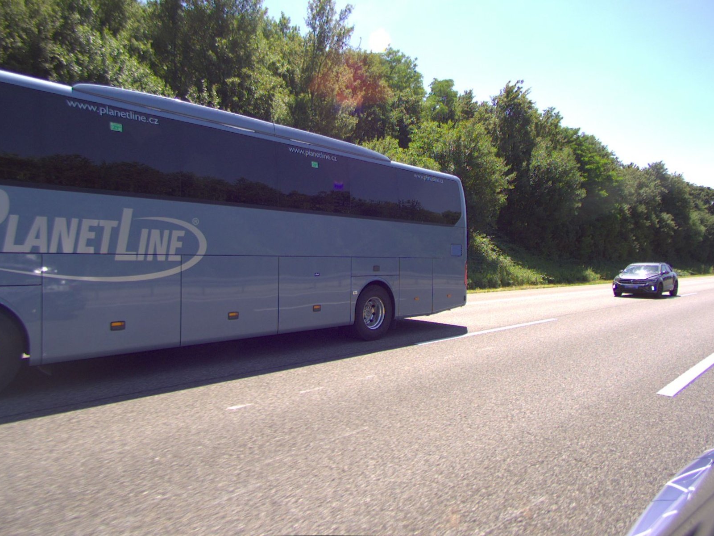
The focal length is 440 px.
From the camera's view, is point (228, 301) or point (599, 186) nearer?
point (228, 301)

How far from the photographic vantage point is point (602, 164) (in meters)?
47.5

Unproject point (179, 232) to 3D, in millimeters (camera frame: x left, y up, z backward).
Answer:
(2368, 447, -5737)

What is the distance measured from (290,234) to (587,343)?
18.8 feet

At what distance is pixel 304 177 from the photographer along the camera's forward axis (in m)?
7.10

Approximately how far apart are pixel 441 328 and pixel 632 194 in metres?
56.4

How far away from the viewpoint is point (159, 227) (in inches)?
228

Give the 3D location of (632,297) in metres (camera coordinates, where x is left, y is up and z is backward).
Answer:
(-11.25, -1.18, -19.09)

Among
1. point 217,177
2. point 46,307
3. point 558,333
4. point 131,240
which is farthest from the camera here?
point 558,333

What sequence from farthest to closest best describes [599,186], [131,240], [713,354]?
1. [599,186]
2. [713,354]
3. [131,240]

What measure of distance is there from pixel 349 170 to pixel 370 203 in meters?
0.74

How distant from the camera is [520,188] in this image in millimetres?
39576

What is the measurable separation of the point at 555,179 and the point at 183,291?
35.9m

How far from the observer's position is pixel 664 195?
2777 inches

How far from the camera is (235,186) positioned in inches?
255

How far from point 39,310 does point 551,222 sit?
39.6 meters

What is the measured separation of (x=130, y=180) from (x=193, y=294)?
1613 mm

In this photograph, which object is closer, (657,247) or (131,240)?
(131,240)

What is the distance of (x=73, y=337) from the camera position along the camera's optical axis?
487 cm

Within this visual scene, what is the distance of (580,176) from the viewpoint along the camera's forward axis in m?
40.7

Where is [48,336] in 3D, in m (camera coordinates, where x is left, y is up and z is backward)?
(3.38, -0.72, -4.64)

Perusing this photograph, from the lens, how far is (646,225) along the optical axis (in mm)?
59681

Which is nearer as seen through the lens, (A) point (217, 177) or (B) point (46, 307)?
(B) point (46, 307)
